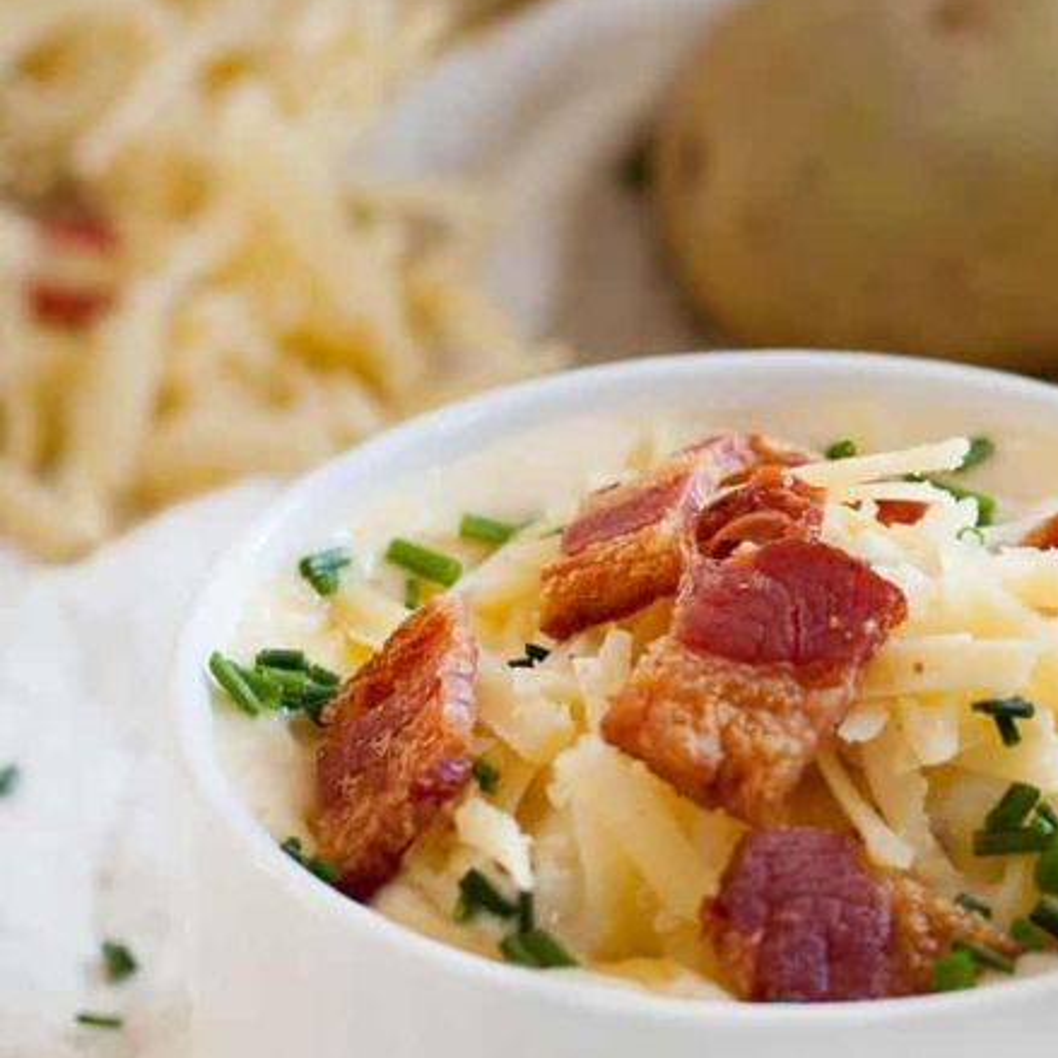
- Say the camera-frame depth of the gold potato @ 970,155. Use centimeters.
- 63.8 centimeters
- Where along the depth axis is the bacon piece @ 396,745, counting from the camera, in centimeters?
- 42.2 centimeters
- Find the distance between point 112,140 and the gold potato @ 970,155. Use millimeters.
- 107 millimeters
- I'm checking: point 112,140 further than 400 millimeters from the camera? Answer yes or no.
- yes
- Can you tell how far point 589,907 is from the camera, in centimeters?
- 41.7 centimeters
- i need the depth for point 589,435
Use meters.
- 0.477 meters
